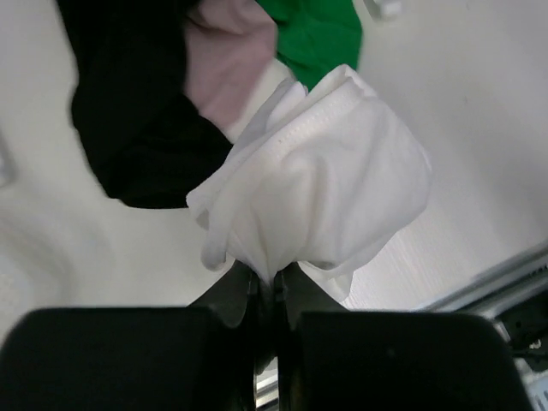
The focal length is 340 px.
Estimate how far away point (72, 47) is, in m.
0.363
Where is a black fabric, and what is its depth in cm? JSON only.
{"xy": [151, 149], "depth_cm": 35.5}
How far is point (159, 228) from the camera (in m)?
0.385
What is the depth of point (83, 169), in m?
0.394
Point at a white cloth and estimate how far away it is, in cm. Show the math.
Pixel: (326, 173)
Endpoints: (246, 263), (387, 107)
Span in pixels = √((387 - 246)² + (263 - 107)²) = 210 px
Physical span ≈ 7.3 cm
Depth = focal length × physical span / span in pixels = 340 × 7.3 / 210 = 11.8 cm
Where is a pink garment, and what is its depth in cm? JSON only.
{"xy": [231, 34], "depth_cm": 38.5}
